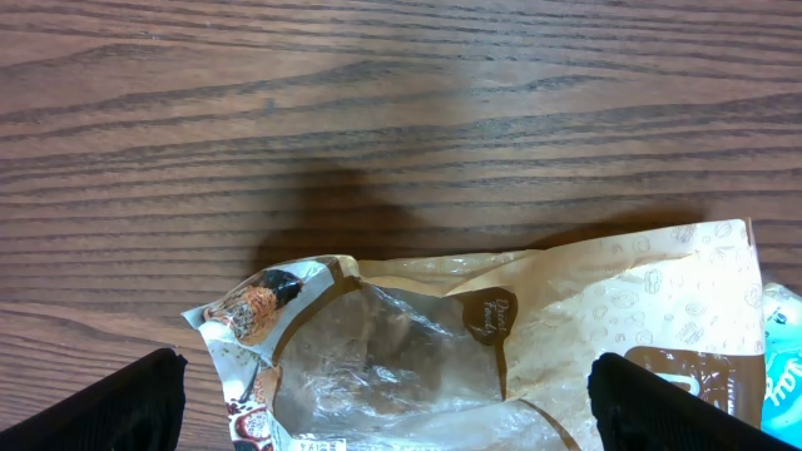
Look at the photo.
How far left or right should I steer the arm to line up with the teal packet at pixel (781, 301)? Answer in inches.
5in to the right
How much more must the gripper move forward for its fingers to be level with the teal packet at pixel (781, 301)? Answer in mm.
45mm
